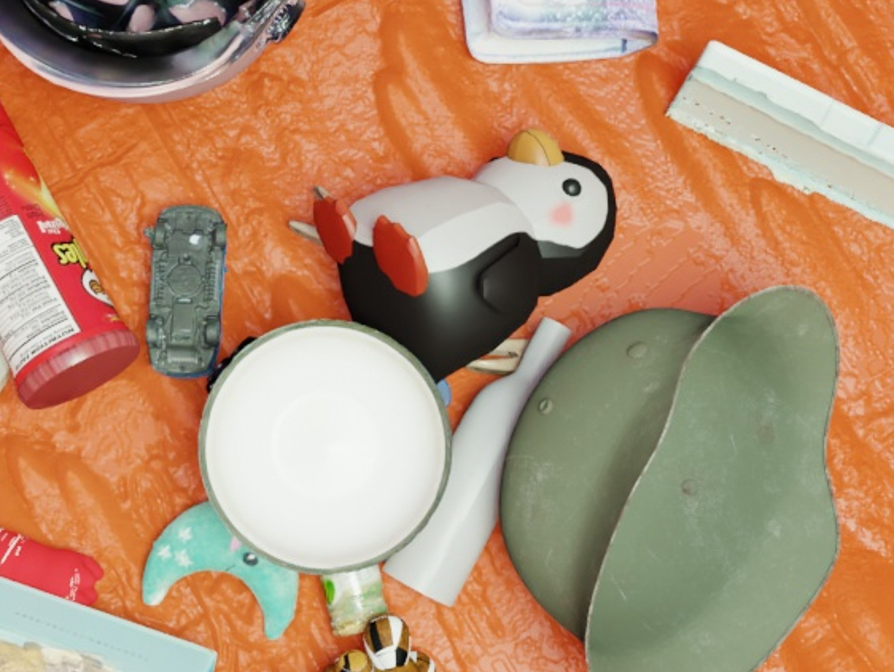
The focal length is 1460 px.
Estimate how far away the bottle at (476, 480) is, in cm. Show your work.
Opposite edges: (556, 322), (416, 591)
Physical size ≈ 19.9 cm
Apparent size = sqrt((556 - 416)^2 + (591 - 322)^2) = 303 px
Distance = focal length * physical size / apparent size = 1460 * 19.9 / 303 = 95.9 cm
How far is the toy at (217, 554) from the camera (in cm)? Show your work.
Opposite edges: (150, 550), (298, 592)
Physical size ≈ 10.2 cm
Apparent size = sqrt((298 - 150)^2 + (592 - 550)^2) = 154 px
Distance = focal length * physical size / apparent size = 1460 * 10.2 / 154 = 96.7 cm
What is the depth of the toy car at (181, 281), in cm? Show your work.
Opposite edges: (186, 204), (186, 379)
Physical size ≈ 11.8 cm
Apparent size = 379 - 204 = 175 px
Distance = focal length * physical size / apparent size = 1460 * 11.8 / 175 = 98.4 cm
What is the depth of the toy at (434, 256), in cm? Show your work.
Opposite edges: (353, 319), (595, 161)
Physical size ≈ 18.7 cm
Apparent size = sqrt((595 - 353)^2 + (319 - 161)^2) = 289 px
Distance = focal length * physical size / apparent size = 1460 * 18.7 / 289 = 94.5 cm
